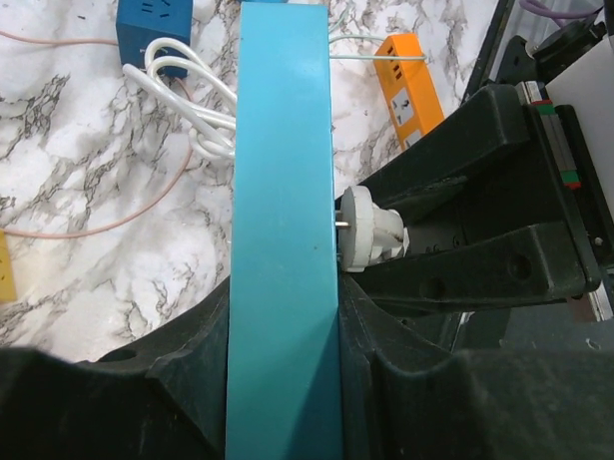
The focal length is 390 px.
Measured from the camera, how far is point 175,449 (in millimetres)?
69

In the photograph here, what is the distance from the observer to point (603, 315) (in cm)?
11.1

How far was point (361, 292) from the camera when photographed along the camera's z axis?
11.8cm

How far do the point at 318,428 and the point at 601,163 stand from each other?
0.112 metres

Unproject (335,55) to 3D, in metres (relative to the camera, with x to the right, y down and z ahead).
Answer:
(0.033, -0.201, 0.450)

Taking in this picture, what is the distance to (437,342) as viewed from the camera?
424mm

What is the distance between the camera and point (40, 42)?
35.8cm

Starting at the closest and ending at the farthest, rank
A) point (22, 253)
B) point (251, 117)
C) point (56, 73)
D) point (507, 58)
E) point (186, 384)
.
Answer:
point (186, 384) < point (251, 117) < point (22, 253) < point (56, 73) < point (507, 58)

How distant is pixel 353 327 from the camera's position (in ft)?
0.303

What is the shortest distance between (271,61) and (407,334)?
0.314 feet

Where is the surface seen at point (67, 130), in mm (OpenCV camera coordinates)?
(-216, -90, 351)

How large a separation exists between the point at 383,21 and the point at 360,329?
19.53 inches

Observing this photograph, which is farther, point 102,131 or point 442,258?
point 102,131

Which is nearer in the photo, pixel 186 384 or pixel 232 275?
pixel 186 384

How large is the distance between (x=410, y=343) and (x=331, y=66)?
1.401 feet

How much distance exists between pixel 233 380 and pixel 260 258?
0.033 meters

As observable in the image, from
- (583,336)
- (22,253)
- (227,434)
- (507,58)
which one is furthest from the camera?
(507,58)

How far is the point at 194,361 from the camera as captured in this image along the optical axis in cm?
7.9

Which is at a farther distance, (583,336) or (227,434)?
(583,336)

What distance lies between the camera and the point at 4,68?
34.6cm

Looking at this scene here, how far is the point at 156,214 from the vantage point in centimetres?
36.0

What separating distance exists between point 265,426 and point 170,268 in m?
0.278

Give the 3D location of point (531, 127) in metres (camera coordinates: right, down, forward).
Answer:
(0.069, -0.032, 0.119)
